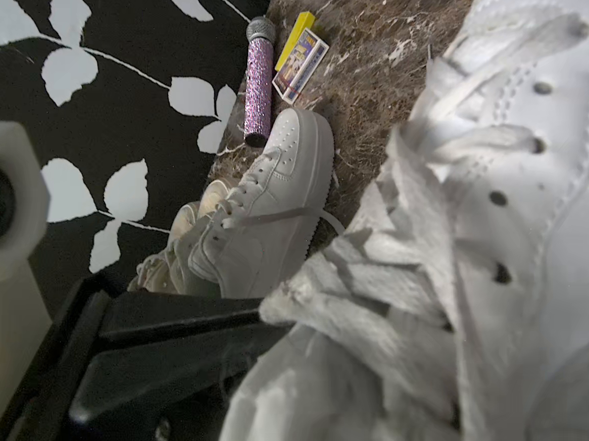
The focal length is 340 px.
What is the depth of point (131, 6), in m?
0.586
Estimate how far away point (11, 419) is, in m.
0.096
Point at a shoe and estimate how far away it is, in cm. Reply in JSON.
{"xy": [249, 252], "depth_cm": 28.6}
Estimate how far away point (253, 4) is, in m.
0.724
